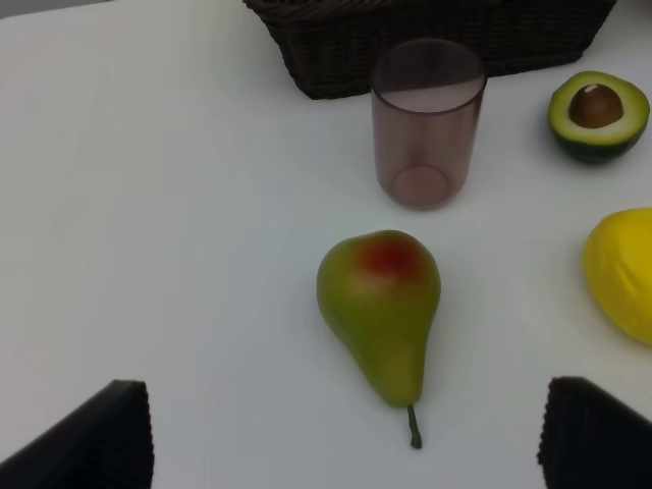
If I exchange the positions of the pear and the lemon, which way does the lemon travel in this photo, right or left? Left
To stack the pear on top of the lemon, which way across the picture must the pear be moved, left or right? Right
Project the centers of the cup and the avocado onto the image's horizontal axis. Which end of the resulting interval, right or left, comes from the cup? Left
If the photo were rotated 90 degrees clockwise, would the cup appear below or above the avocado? Above
